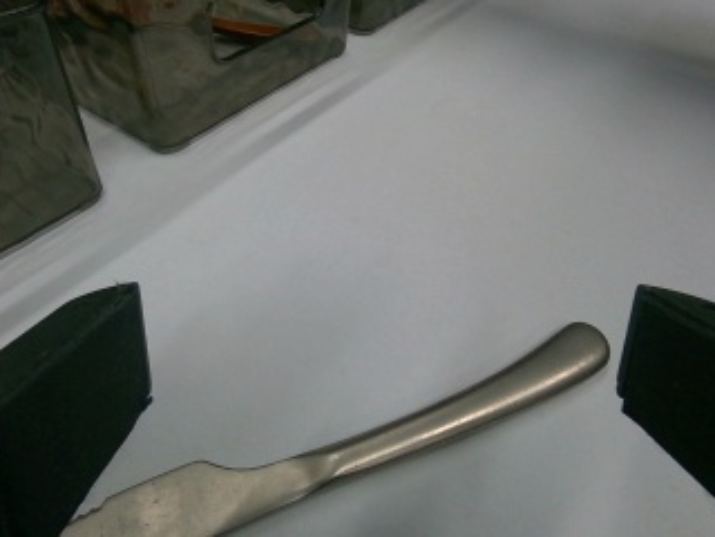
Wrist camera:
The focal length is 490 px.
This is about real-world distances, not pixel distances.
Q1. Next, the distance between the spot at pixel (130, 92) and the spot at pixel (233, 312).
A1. Around 111 mm

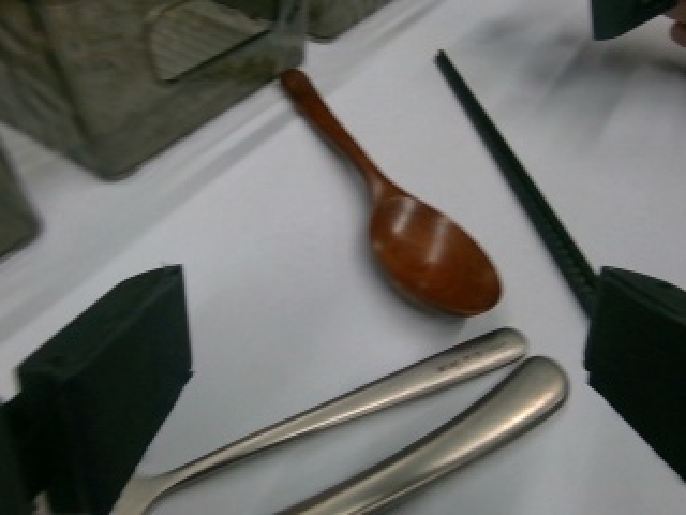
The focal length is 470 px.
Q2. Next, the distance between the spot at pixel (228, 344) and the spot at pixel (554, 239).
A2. Around 145 mm

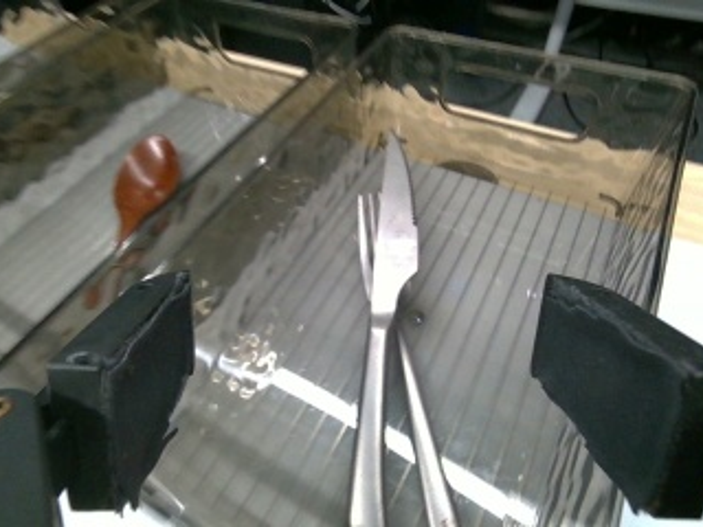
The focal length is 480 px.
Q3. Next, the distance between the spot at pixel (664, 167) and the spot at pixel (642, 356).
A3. Around 177 mm

